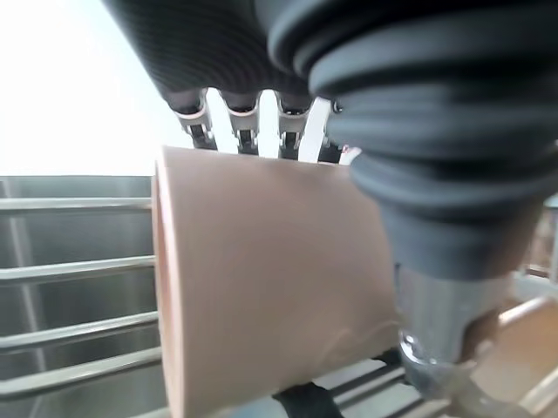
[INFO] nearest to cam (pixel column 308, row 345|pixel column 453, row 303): pixel column 453, row 303
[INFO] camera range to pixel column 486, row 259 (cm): 6.3
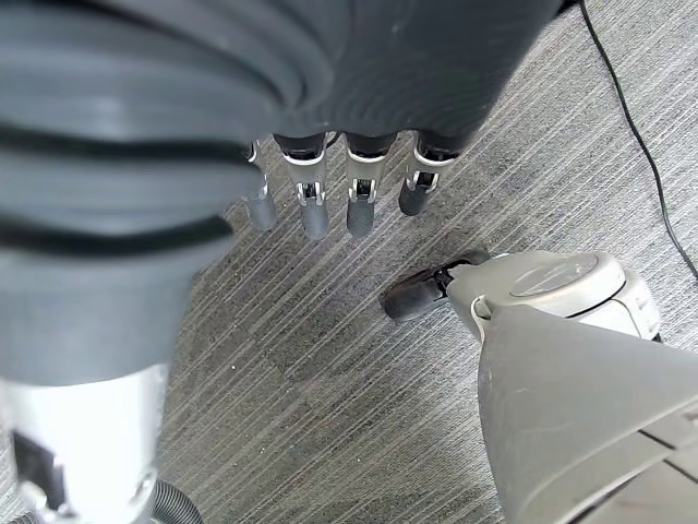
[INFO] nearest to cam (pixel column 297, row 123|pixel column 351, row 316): pixel column 297, row 123
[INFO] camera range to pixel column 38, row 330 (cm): 4.9
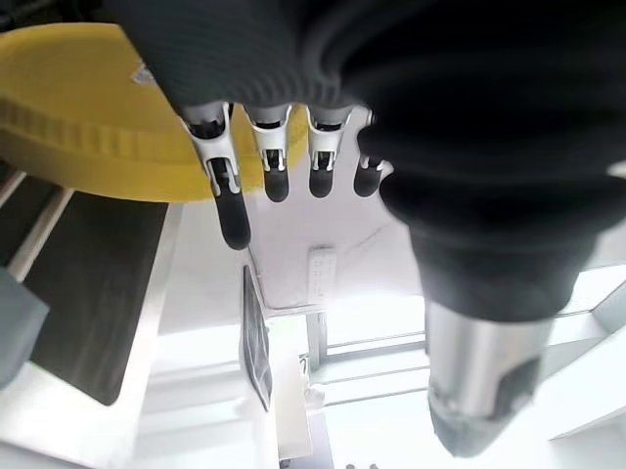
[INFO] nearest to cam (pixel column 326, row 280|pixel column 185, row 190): pixel column 185, row 190
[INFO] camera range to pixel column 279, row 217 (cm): 73.0
